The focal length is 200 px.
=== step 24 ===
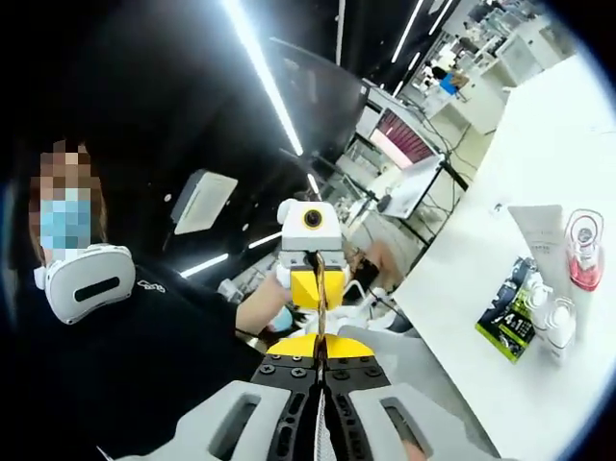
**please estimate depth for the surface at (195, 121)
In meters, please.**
about 1.69 metres

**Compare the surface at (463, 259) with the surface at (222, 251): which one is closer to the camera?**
the surface at (463, 259)

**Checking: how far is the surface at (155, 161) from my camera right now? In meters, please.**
about 1.57 metres

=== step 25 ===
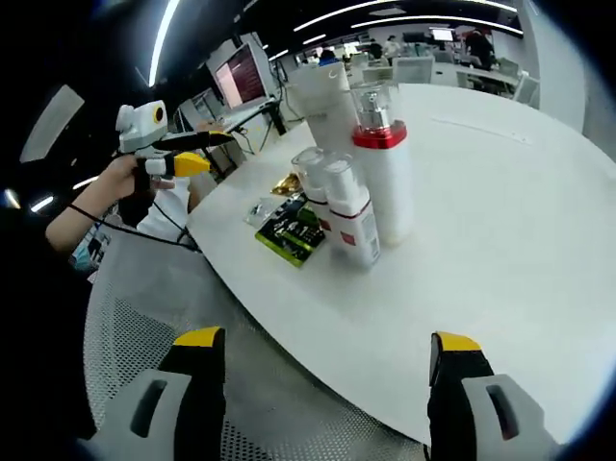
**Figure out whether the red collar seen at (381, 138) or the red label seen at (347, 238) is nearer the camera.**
the red collar

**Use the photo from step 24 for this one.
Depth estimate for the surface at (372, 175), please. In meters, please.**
about 4.88 metres

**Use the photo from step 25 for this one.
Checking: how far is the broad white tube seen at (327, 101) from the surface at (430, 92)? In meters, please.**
about 0.82 metres

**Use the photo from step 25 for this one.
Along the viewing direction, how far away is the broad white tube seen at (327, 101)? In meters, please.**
about 0.14 metres

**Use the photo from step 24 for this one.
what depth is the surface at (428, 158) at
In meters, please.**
about 0.59 metres

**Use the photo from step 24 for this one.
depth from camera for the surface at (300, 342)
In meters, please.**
about 0.09 metres

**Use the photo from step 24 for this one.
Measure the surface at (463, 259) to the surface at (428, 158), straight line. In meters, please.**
about 0.39 metres

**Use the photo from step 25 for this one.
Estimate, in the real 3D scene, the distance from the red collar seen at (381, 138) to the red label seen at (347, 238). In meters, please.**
about 0.09 metres

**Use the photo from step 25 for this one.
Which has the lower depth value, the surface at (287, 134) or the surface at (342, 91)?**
the surface at (342, 91)

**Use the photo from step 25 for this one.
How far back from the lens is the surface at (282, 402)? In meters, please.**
about 0.16 metres

